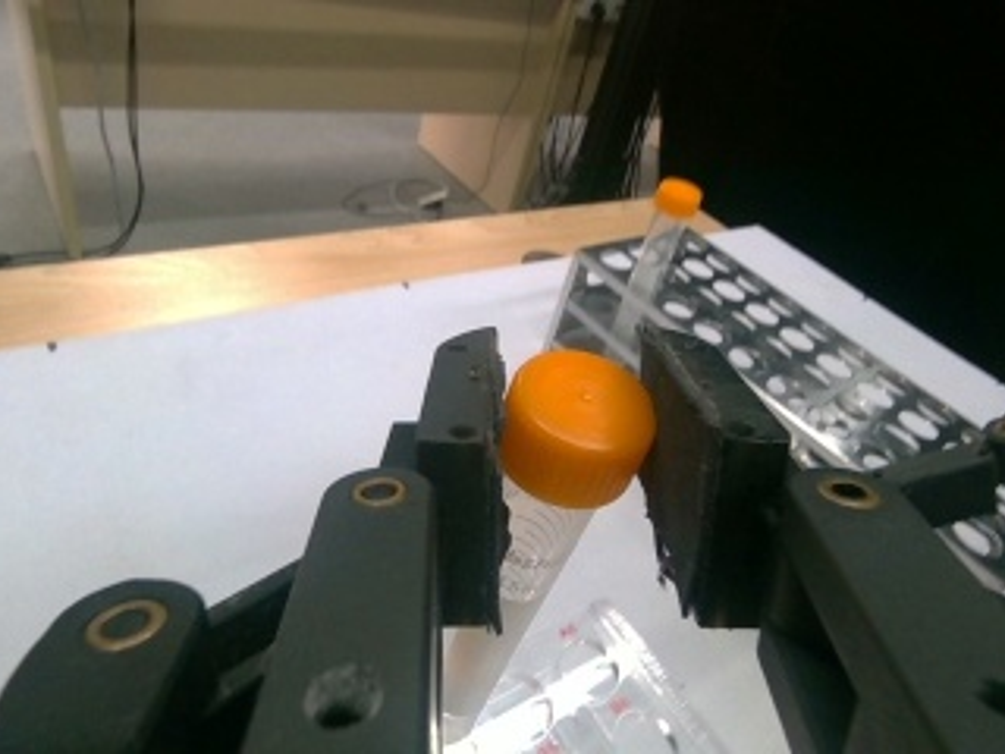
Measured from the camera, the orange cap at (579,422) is 10 centimetres away.
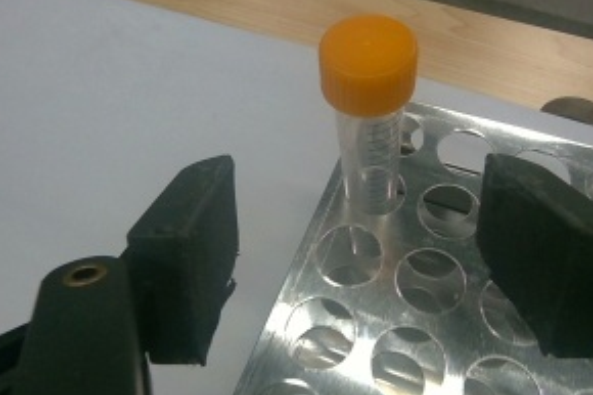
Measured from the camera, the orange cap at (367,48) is 9 centimetres away.
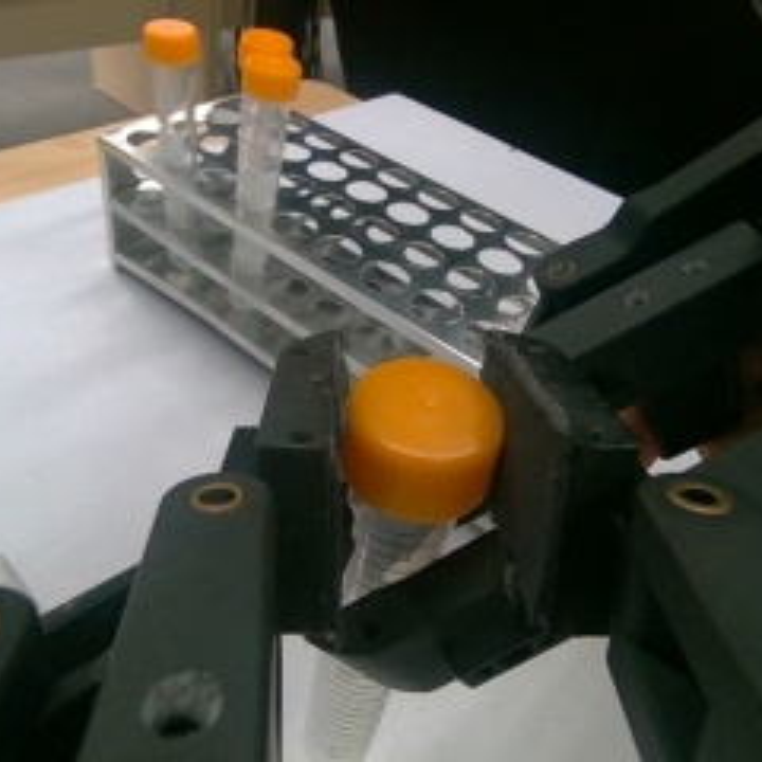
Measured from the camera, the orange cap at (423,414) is 10 centimetres away.
